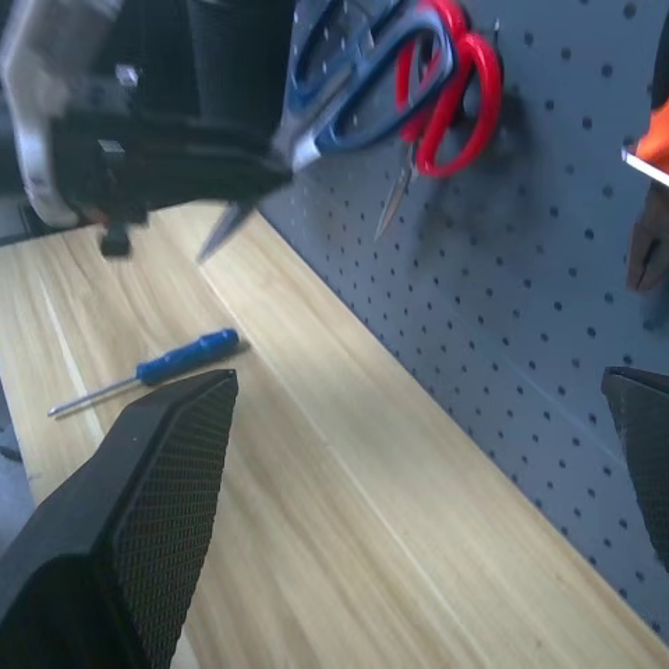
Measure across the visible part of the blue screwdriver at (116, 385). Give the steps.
Physical size ≈ 14.6 cm
Endpoints: (47, 413), (237, 337)
Size in pixels = √((237 - 47)² + (413 - 337)²) = 205 px
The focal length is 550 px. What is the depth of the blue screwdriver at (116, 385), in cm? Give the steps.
Depth = focal length × physical size / size in pixels = 550 × 14.6 / 205 = 39.2 cm
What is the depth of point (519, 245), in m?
0.30
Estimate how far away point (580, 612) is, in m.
0.31
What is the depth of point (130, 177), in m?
0.24
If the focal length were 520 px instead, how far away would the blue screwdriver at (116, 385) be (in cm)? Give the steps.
Depth = focal length × physical size / size in pixels = 520 × 14.6 / 205 = 37.0 cm
